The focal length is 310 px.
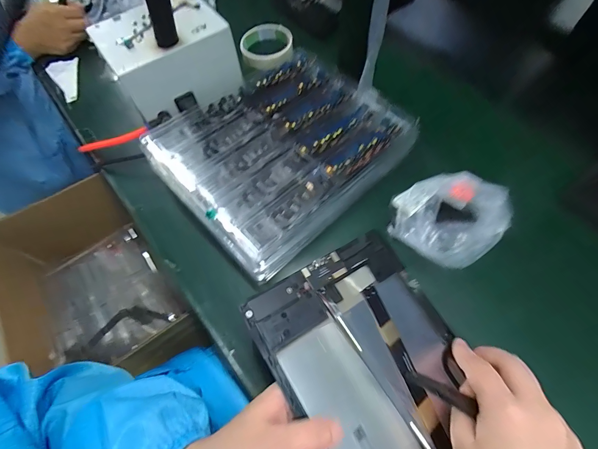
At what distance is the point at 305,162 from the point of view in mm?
371

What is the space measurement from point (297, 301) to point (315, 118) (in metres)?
0.261

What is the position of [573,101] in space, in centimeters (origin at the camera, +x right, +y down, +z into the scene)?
(49.1, -22.1, 55.3)

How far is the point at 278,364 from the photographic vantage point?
221 mm

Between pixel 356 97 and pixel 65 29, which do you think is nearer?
pixel 356 97

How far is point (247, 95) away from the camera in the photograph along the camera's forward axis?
1.375 ft

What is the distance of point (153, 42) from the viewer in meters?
0.397

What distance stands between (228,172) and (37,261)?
0.651 meters

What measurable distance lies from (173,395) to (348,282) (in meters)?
0.171

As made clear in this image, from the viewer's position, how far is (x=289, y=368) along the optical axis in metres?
0.221

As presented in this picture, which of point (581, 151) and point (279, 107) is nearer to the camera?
point (279, 107)

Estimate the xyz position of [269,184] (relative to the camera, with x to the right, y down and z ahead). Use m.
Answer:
(-0.034, -0.046, 0.354)

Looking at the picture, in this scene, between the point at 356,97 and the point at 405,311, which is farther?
the point at 356,97

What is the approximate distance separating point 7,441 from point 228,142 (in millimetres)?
323

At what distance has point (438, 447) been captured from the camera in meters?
0.228

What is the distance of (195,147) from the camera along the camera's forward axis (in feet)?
1.260

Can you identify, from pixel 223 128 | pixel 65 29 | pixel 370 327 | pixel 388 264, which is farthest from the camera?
pixel 65 29

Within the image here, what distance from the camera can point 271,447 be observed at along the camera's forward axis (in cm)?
19.7

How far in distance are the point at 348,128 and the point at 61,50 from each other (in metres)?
0.555

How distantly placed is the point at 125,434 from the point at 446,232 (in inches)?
13.41

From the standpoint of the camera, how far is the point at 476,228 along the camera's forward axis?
32.6cm

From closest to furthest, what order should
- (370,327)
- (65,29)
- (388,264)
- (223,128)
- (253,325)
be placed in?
1. (253,325)
2. (370,327)
3. (388,264)
4. (223,128)
5. (65,29)

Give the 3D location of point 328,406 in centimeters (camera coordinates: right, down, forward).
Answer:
(2.1, 12.8, 21.7)
